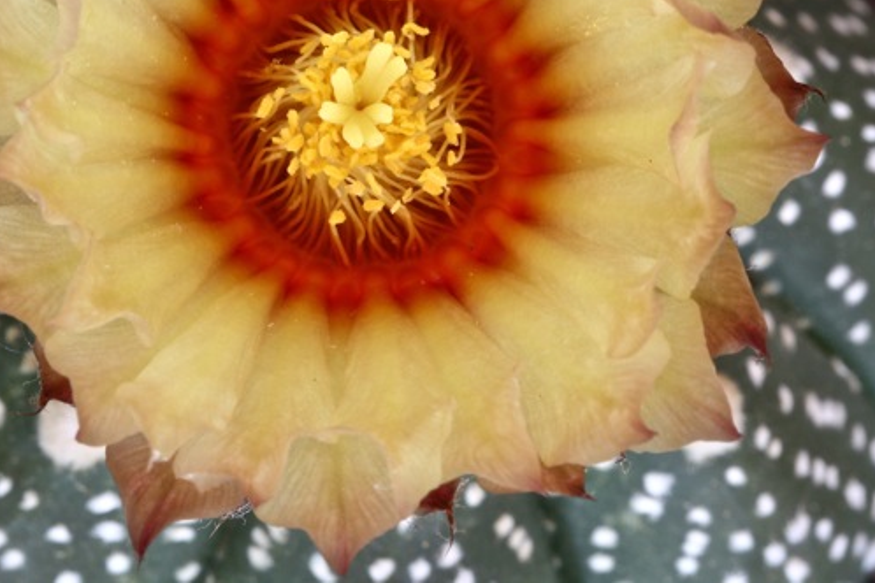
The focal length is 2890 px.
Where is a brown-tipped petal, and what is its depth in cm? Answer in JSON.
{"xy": [756, 148], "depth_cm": 14.3}
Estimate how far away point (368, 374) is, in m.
0.14
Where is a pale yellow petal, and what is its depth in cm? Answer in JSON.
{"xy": [274, 401], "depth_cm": 14.2}
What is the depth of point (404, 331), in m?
0.15
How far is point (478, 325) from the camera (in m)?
0.15
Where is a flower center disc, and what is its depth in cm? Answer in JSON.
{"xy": [362, 130], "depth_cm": 14.5}
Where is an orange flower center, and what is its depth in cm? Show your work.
Position in the image: (364, 132)
Endpoints: (174, 93), (547, 171)
Size in pixels = √((547 - 174)² + (171 - 93)²) = 381 px
Real size ≈ 2.0 cm
Depth = focal length × real size / size in pixels = 2890 × 2.0 / 381 = 15.2 cm
